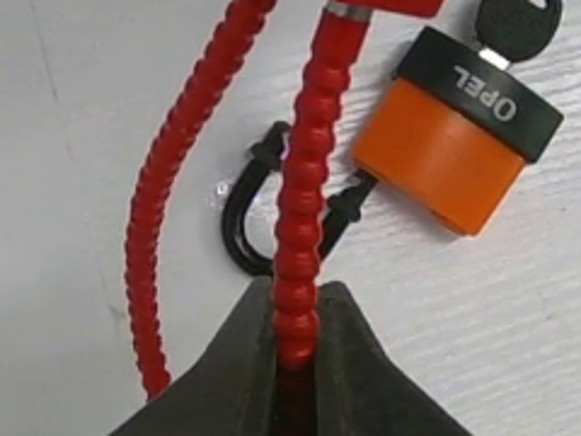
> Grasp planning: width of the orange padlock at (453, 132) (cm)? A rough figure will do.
Probably around 4 cm.
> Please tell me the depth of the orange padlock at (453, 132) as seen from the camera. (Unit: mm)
Looks like 251 mm.
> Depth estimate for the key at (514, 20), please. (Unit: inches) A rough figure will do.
10 in from the camera.
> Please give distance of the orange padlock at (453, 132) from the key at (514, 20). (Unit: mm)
The distance is about 38 mm.
